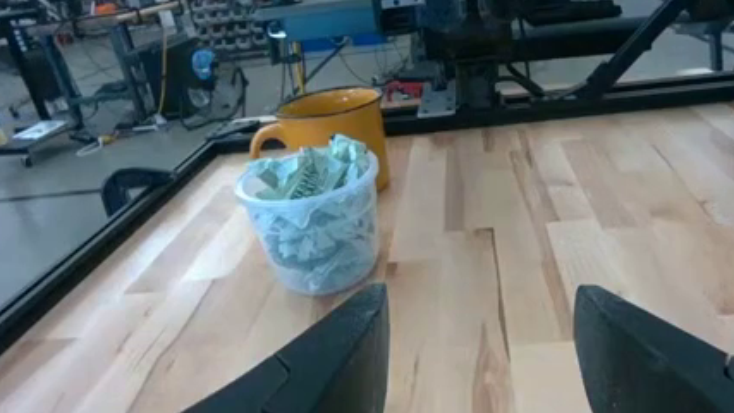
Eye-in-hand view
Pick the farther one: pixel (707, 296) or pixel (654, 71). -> pixel (654, 71)
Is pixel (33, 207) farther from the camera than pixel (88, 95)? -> no
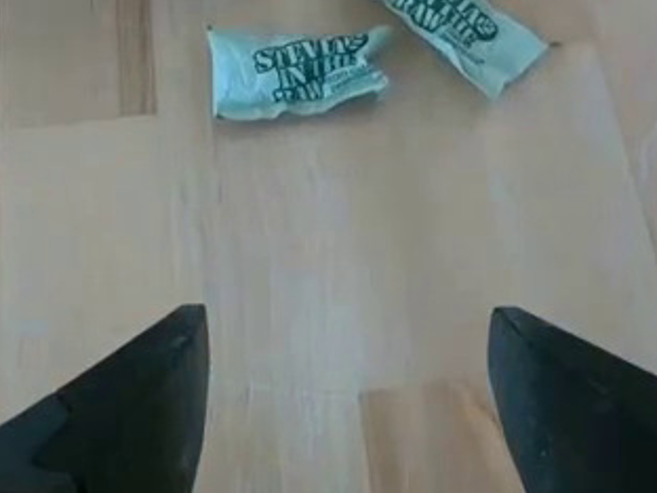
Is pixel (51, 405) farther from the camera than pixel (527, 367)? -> no
